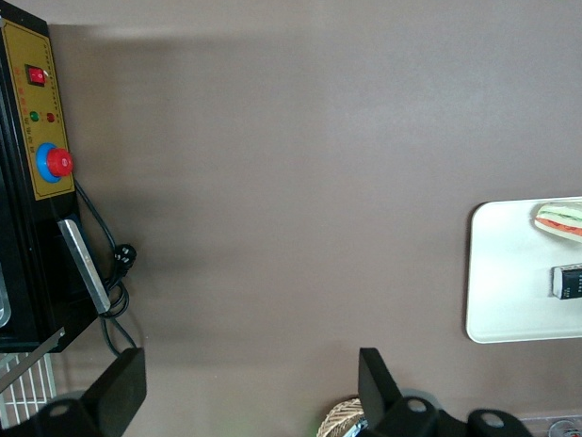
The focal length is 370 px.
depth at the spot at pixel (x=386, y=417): 90 millimeters
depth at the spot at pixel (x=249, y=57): 543 millimeters
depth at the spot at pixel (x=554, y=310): 635 millimeters
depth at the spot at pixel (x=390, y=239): 605 millimeters
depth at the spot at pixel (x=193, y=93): 553 millimeters
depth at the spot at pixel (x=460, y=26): 536 millimeters
